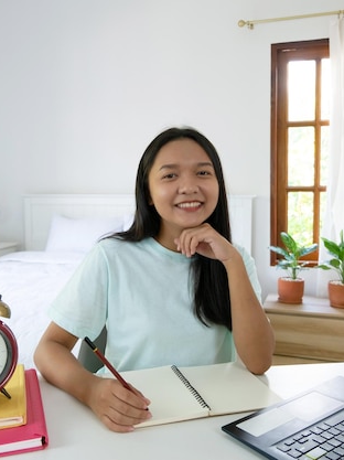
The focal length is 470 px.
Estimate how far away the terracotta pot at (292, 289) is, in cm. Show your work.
Edge pixels: (288, 277), (288, 304)
Physical size ≈ 17.5 cm
Size in pixels = 304 − 277 = 27 px
Distance = focal length × physical size / size in pixels = 470 × 17.5 / 27 = 304.6 cm
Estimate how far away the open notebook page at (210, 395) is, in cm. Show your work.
Edge pixels: (121, 374), (279, 400)
Physical size ≈ 30.1 cm
Size in pixels = √((279 − 121)² + (400 − 374)²) = 160 px
Distance = focal length × physical size / size in pixels = 470 × 30.1 / 160 = 88.4 cm
